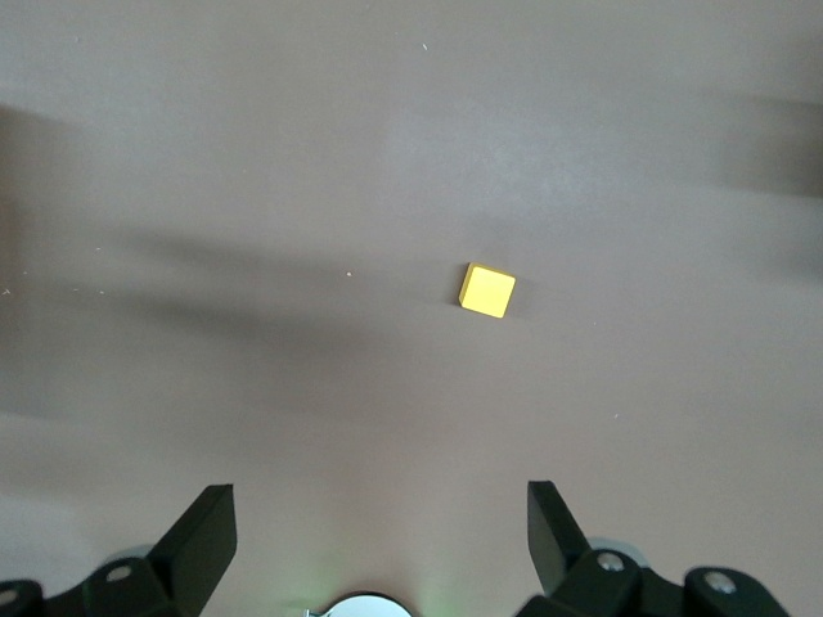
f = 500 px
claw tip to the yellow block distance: 42.1 centimetres
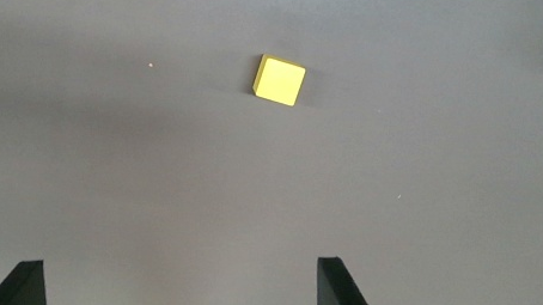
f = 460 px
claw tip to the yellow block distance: 42.1 centimetres
